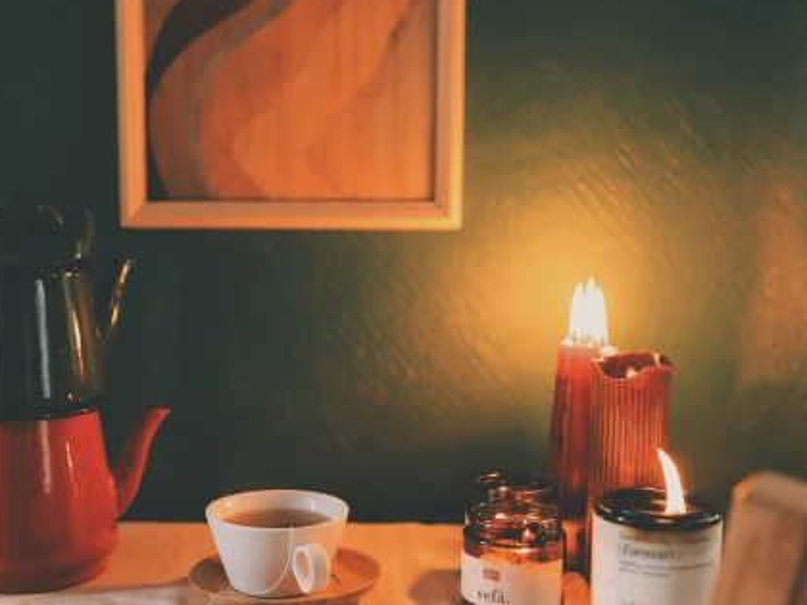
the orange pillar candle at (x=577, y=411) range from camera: 1.371 m
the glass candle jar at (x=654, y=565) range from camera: 1.230 m
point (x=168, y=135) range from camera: 1.462 m
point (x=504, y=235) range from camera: 1.472 m
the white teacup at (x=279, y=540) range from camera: 1.262 m
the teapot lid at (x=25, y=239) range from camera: 1.351 m
